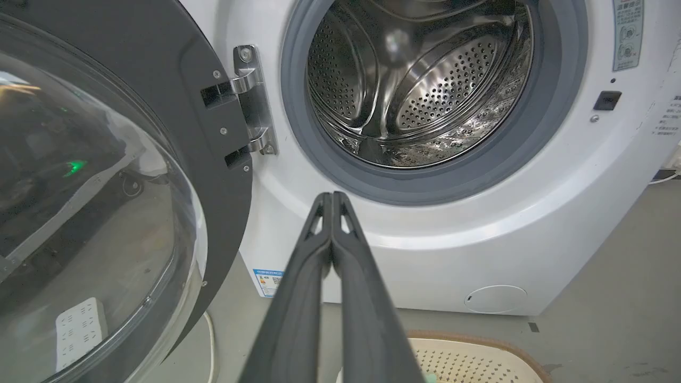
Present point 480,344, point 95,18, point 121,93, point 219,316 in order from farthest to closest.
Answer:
point 219,316 > point 480,344 > point 121,93 > point 95,18

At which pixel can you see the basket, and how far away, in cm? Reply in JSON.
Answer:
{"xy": [466, 340], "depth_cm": 39.0}

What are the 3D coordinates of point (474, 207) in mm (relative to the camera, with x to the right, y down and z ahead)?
(211, 34, 389)

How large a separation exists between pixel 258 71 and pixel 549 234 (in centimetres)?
46.9

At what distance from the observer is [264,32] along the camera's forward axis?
0.28 meters

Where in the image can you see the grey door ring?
(298, 133)

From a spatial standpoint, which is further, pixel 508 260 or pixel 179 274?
pixel 508 260

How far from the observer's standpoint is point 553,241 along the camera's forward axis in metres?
0.39

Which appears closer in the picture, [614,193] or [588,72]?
[588,72]

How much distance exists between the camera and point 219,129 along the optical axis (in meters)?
0.28

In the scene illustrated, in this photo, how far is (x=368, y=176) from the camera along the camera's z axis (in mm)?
421

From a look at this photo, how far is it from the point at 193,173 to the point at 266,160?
128 mm

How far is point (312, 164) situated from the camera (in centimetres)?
38.0

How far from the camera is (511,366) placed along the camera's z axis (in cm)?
38.1

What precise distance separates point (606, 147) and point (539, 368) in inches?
12.40

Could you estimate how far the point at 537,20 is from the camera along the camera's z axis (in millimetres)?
267

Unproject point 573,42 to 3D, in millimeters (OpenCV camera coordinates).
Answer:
(238, -144, 244)

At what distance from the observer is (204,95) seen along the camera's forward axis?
25.8cm

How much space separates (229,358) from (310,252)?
60.8 centimetres
